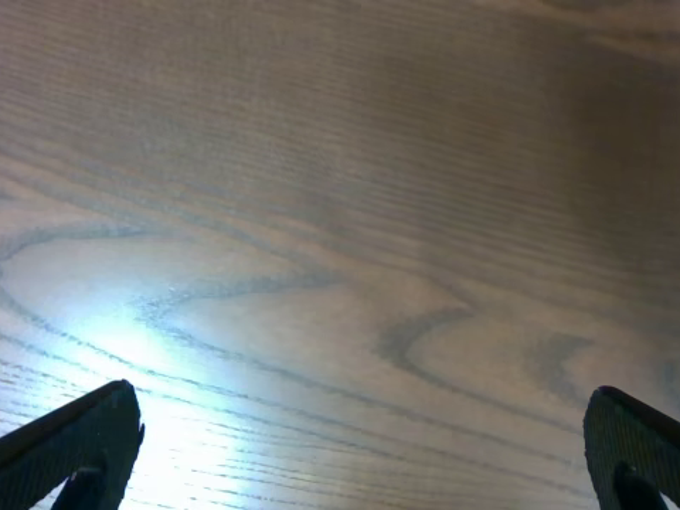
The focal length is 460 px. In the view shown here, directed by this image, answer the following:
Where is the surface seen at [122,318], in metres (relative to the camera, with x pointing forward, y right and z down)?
(0.266, -0.124, 0.036)

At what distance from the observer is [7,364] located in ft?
0.87

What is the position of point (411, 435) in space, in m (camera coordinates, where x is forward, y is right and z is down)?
(0.274, 0.043, 0.108)

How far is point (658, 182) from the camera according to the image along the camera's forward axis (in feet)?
0.91

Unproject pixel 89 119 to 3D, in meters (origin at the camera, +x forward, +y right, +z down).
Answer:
(0.264, -0.142, -0.077)

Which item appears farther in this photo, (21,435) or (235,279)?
(235,279)

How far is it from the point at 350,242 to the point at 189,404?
0.434 ft

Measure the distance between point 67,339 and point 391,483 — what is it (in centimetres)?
20.6

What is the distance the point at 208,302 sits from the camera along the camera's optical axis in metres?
0.27

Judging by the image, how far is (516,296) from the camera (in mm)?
275

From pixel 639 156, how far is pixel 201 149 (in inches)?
10.48

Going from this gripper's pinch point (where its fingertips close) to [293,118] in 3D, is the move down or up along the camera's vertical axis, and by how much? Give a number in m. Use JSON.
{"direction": "up", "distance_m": 0.114}

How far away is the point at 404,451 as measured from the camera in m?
0.27

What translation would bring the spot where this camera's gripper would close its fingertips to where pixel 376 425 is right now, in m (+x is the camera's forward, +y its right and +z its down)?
(0.178, 0.019, 0.067)

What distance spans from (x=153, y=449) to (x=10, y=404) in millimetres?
84

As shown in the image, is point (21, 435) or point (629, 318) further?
point (629, 318)

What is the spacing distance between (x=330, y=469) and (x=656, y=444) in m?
0.23

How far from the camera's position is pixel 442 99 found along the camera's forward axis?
27.2 cm

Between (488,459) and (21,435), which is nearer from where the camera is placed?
(21,435)

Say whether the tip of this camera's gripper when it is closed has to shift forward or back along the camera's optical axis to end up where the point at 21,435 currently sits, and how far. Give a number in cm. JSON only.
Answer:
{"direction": "back", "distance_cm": 2.2}

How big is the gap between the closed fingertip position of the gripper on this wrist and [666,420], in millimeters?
56

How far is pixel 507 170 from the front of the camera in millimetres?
274

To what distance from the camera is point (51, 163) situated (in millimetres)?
264

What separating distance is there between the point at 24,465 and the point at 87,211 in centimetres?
22.7

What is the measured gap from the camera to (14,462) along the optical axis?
0.219 feet
